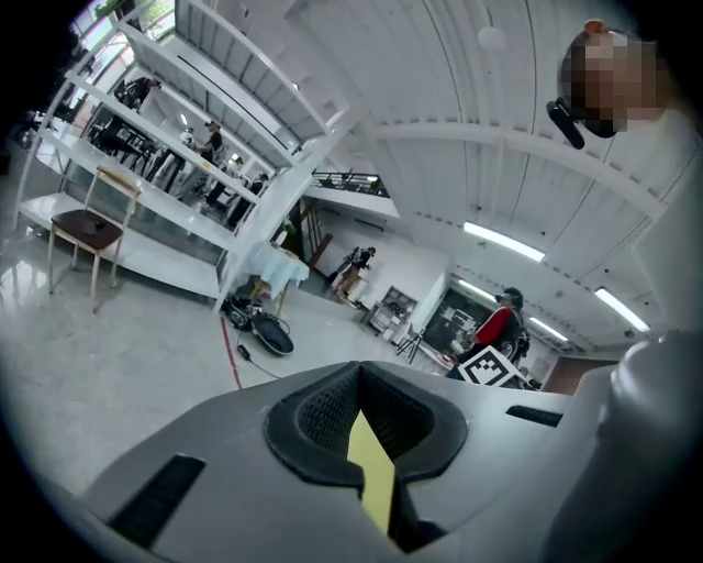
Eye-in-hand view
Ranking the spot at pixel (379, 296) and the spot at pixel (252, 332) by depth, the farther comes out as the spot at pixel (379, 296).
In this image, the depth of the spot at pixel (493, 288) is roughly 447 cm.
The spot at pixel (259, 321) is at a depth of 144 cm.
The distance between the lens and the spot at pixel (364, 276) is 550 cm.
Comparing how far the spot at pixel (304, 168) and the spot at pixel (408, 321) are from the camera, the farther is the spot at pixel (408, 321).
